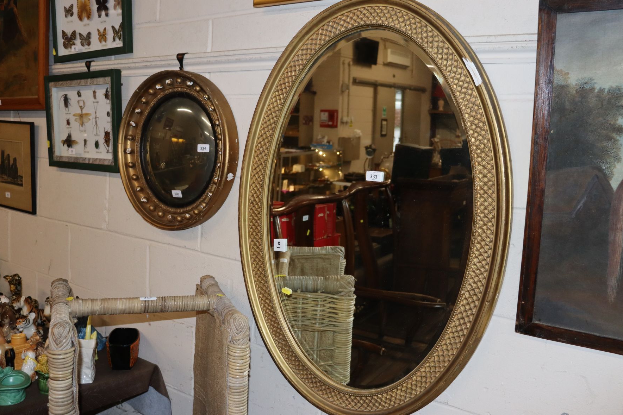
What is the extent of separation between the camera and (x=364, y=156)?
117 cm

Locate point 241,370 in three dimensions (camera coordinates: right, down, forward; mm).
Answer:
(-158, 368, 1188)

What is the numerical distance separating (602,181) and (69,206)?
1.81 metres

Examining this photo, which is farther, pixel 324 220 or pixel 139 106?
pixel 139 106

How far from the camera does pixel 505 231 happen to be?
1015 millimetres

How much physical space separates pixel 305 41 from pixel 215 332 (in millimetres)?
763

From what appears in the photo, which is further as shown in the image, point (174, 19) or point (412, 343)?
point (174, 19)

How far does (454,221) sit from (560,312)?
0.86 ft

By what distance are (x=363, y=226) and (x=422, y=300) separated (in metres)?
0.21

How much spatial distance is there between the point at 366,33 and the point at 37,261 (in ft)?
5.67

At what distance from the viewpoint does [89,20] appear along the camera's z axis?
1.82 meters

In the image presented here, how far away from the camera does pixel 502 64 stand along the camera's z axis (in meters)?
1.05

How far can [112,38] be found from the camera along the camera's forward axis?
1757mm

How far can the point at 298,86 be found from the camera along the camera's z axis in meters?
1.30

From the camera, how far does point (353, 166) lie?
1.19m

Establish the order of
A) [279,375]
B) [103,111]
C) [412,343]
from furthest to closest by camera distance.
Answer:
[103,111] > [279,375] > [412,343]

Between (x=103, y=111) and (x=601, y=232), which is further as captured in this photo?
(x=103, y=111)

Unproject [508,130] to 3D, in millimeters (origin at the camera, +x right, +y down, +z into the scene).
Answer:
(392, -154, 1038)

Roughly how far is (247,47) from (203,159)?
0.34 meters

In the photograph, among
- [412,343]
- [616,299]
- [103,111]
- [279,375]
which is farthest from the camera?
[103,111]

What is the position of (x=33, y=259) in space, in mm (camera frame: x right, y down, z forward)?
(-1160, 216, 2209)

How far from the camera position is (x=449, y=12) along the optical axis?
1.10m

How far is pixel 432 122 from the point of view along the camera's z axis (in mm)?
1078
